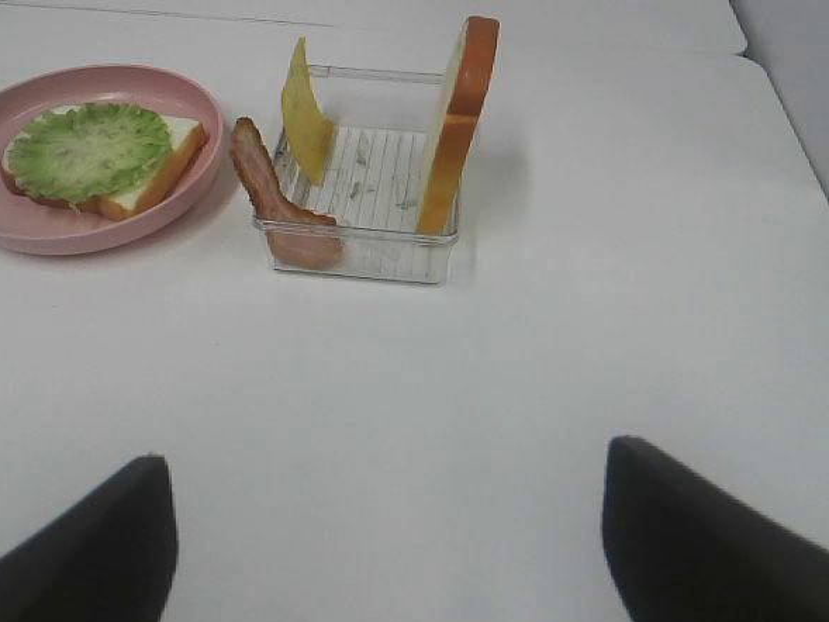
Compute the distance from the fingertips to the bread slice at <467, 76>.
Answer:
Approx. 0.335 m
find the forward offset of the bacon strip at <311, 252> from the fingertips along the tool axis
Answer:
Approx. 0.346 m
Is the gripper to the left of the bacon strip at <311, 252> in the image? (yes/no)
Answer:
No
